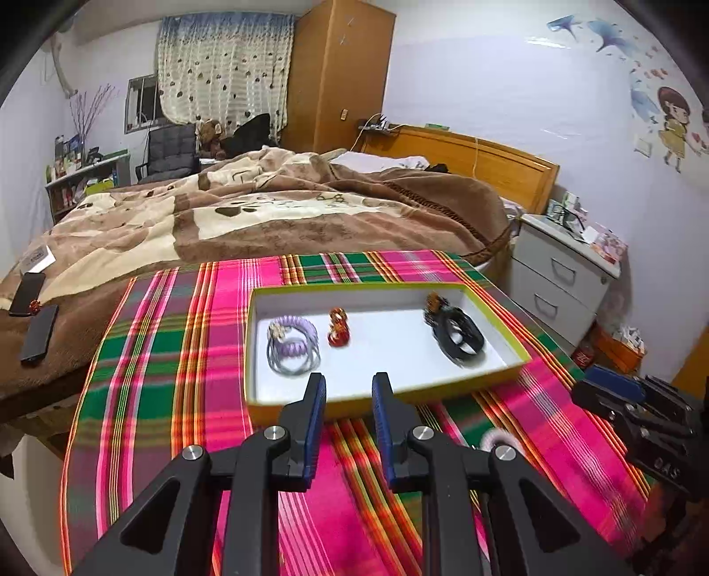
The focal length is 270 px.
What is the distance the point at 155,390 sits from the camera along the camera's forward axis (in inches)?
7.63

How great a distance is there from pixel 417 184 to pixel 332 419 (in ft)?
3.21

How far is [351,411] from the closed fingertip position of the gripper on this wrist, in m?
0.09

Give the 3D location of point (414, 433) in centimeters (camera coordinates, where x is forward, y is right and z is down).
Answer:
(7.7, 2.0, 3.8)

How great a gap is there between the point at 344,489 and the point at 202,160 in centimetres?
239.9

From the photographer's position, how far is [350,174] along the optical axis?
1251 millimetres

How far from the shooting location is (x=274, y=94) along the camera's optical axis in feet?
6.06

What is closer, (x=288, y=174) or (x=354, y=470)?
(x=354, y=470)

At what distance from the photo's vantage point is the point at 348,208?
33.60 inches

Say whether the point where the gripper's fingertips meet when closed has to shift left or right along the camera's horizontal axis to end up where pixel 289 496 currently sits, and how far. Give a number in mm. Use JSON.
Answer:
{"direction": "left", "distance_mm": 42}

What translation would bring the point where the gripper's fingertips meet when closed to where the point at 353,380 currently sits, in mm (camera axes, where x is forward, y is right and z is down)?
(112, 2, 30)

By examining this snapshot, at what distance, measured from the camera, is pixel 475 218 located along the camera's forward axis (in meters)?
0.83

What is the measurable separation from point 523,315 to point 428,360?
0.23 metres

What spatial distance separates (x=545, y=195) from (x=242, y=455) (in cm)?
137.9

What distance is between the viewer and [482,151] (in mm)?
1144

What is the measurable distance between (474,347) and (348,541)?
0.768ft

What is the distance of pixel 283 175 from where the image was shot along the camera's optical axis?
3.520ft

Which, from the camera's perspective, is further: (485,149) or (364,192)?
(485,149)

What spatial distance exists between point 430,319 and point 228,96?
2.63 metres

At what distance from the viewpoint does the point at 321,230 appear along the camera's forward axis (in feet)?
2.24

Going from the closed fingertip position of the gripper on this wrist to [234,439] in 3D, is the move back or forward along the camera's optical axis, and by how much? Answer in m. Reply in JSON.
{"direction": "forward", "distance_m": 0.047}

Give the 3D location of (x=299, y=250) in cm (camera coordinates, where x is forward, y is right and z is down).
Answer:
(58.7, -11.4, -13.2)

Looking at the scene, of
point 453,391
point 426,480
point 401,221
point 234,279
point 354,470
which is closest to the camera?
point 426,480

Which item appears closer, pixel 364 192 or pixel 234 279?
pixel 234 279

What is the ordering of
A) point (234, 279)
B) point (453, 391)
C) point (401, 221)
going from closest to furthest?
point (453, 391) < point (234, 279) < point (401, 221)

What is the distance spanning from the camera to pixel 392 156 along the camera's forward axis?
1686mm

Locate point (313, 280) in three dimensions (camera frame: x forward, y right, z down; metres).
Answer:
(0.372, -0.053, -0.040)
